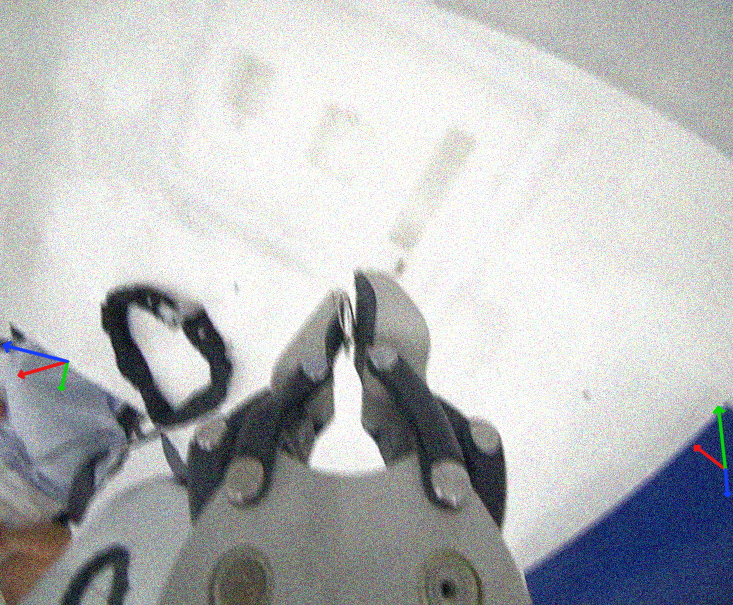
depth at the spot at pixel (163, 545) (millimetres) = 387
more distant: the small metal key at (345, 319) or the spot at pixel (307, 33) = spot at pixel (307, 33)
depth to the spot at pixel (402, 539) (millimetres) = 49
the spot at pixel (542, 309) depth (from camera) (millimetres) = 258
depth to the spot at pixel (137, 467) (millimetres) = 1075
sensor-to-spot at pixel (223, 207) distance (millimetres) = 250
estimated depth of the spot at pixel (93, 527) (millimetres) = 381
